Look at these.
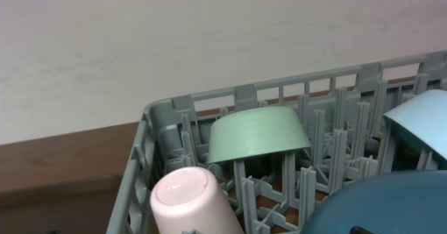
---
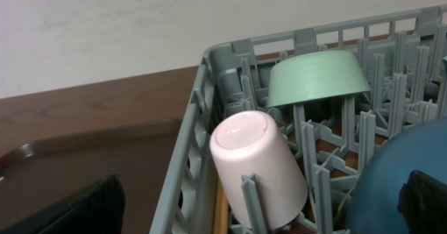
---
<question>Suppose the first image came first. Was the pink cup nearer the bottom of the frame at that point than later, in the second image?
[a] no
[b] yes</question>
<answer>[b] yes</answer>
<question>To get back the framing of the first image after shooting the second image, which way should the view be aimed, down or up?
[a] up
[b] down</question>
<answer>[a] up</answer>
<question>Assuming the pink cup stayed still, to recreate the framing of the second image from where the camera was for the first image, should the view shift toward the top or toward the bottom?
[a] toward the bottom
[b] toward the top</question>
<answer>[a] toward the bottom</answer>
